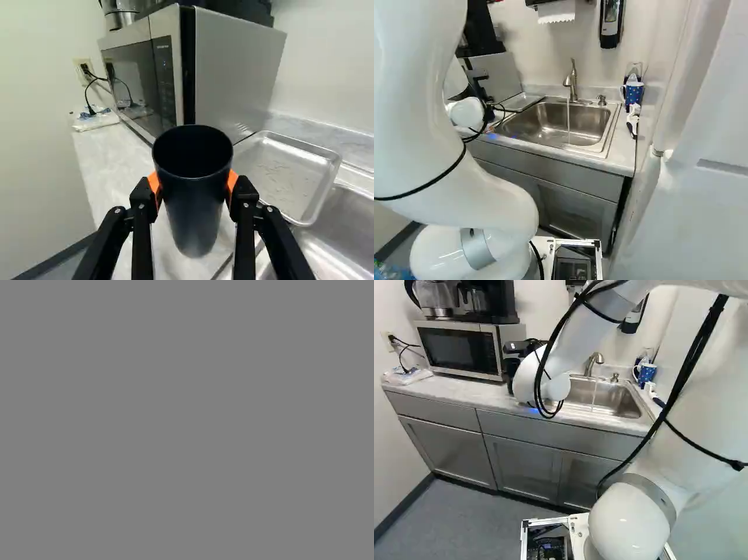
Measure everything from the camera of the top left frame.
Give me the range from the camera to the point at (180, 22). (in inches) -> About 7.4 inches
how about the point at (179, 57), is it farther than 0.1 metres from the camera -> Yes
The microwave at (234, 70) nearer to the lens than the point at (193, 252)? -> No
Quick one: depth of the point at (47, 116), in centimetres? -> About 59.8 centimetres
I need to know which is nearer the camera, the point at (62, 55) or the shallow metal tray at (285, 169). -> The shallow metal tray at (285, 169)
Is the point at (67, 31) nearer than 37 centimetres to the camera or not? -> No
